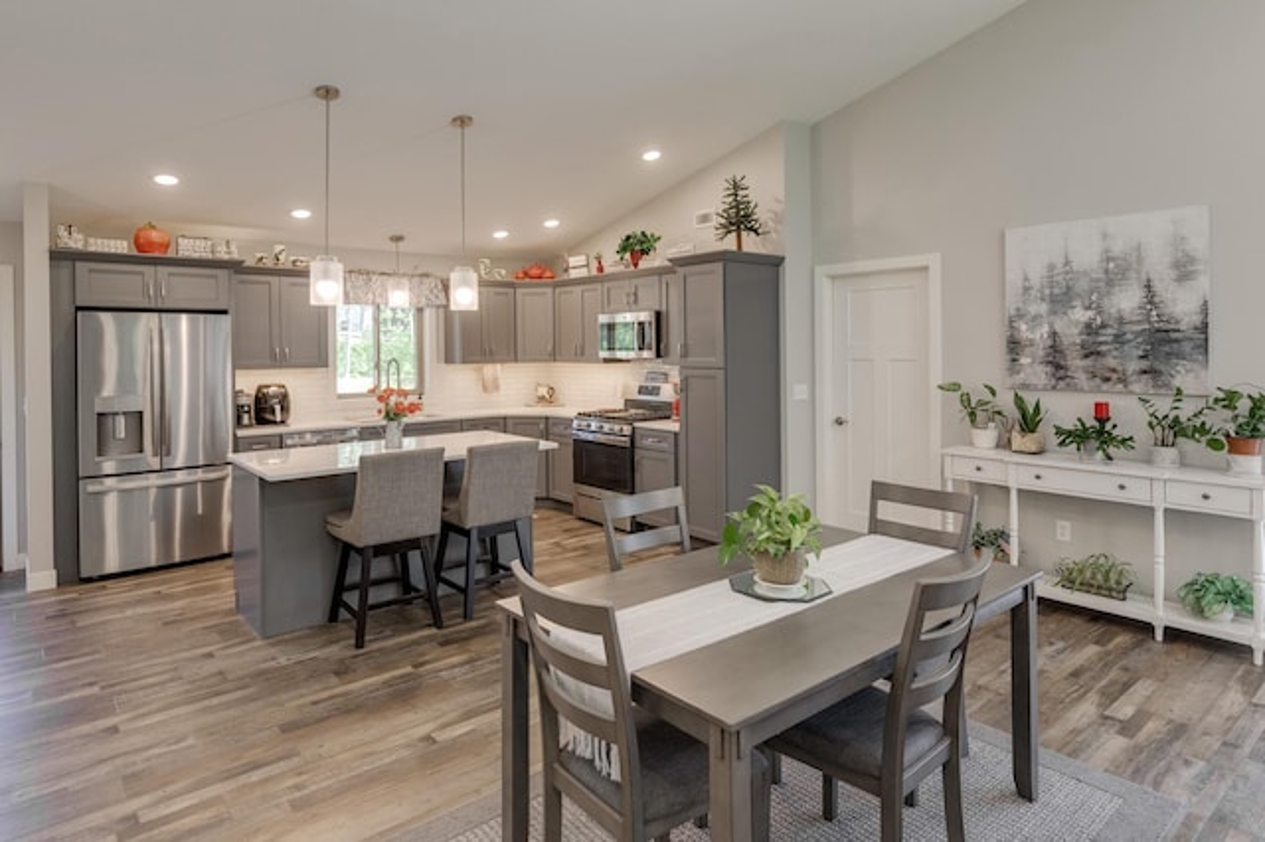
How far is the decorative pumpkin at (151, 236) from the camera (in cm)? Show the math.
Endpoints: (132, 240), (171, 240)
True size: about 26.3 cm
Apparent size = 171 - 132 = 39 px
Focal length: about 780 px
Depth = focal length * true size / apparent size = 780 * 26.3 / 39 = 526.0 cm
